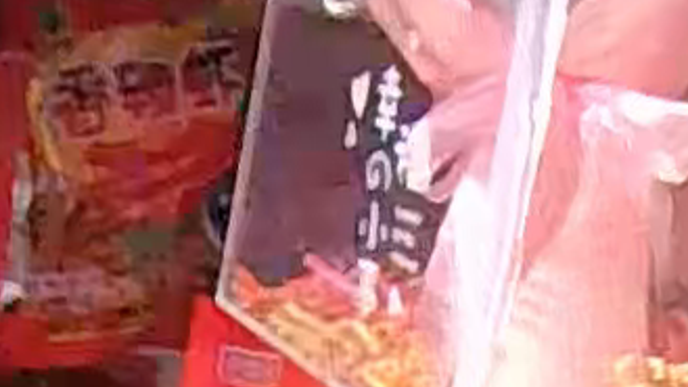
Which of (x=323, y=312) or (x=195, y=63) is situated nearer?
(x=323, y=312)

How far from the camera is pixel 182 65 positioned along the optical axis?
31.36 inches

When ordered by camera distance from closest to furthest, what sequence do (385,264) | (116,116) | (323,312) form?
(385,264)
(323,312)
(116,116)

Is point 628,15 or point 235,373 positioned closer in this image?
point 628,15

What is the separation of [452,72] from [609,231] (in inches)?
3.11

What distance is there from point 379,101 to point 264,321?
12.2 centimetres

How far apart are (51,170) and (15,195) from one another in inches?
0.97

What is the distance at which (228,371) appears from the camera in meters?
0.808

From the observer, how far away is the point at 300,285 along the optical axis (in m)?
0.559

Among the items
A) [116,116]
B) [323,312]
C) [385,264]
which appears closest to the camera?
[385,264]

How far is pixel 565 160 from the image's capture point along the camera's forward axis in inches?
18.36

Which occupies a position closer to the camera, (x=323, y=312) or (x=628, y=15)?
(x=628, y=15)

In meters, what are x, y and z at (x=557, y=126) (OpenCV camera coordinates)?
(0.067, -0.021, 0.474)

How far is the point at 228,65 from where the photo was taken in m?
0.801

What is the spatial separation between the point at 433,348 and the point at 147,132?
1.245 feet

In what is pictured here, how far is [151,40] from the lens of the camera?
789 mm

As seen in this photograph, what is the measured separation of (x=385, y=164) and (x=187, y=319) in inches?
15.77

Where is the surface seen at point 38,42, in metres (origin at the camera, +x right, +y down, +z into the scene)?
(-0.167, -0.082, 0.811)

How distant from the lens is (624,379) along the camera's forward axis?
1.426 feet

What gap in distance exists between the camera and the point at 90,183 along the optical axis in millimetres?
803

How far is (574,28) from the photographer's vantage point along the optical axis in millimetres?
472

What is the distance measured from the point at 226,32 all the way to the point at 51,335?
195mm

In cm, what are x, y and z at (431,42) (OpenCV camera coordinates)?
(2.9, -4.9, 49.0)
